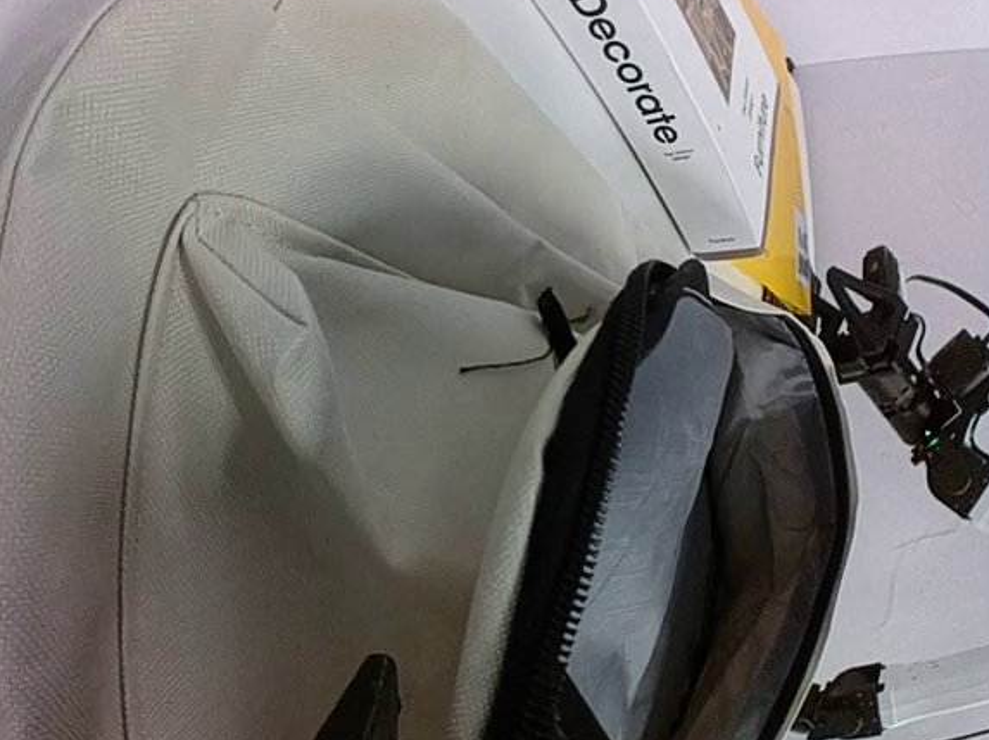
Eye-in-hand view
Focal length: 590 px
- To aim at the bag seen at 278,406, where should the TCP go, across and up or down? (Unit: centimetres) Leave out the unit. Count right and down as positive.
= [-3.4, -3.9]
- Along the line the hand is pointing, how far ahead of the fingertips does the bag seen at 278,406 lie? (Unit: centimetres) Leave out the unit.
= 2.6
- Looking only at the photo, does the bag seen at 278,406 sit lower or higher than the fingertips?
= higher
